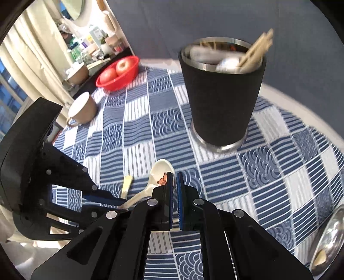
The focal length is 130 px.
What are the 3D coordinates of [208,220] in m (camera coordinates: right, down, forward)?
(0.021, 0.042, 0.061)

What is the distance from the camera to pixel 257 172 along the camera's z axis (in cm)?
19.1

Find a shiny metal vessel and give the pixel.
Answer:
[329, 237]

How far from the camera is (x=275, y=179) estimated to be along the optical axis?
0.172 metres

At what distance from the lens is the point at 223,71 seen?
98 mm

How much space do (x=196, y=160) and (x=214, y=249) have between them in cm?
19.3

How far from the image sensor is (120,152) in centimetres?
28.1

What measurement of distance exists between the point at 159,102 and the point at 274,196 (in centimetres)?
32.6

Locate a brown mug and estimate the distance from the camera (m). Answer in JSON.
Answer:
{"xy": [82, 109], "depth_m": 0.322}

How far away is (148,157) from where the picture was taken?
25.8cm

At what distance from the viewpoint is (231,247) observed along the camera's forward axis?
5.2cm

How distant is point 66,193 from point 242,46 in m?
0.509

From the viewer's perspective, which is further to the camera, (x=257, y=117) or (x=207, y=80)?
(x=257, y=117)

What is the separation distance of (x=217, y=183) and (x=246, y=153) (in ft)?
0.251

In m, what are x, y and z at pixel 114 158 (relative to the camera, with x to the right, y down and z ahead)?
(-0.127, 0.034, 0.278)

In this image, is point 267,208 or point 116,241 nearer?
point 116,241

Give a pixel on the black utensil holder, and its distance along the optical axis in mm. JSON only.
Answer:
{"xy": [221, 103], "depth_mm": 133}

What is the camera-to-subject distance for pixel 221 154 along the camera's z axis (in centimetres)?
22.3

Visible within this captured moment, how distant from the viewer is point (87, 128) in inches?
14.33

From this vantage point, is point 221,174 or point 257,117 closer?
point 221,174
